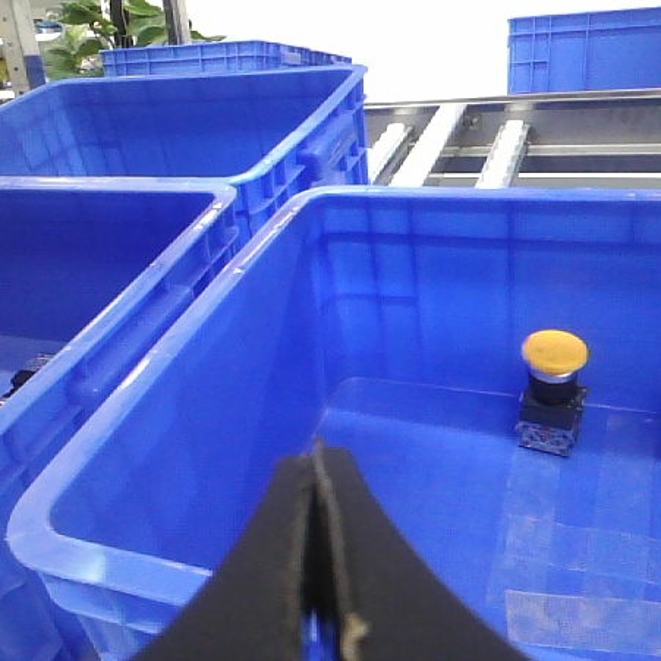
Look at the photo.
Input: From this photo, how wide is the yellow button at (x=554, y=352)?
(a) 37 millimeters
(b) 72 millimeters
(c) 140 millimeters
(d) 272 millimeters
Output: a
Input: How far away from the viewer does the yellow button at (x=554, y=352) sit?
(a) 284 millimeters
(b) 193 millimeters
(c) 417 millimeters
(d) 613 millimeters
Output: c
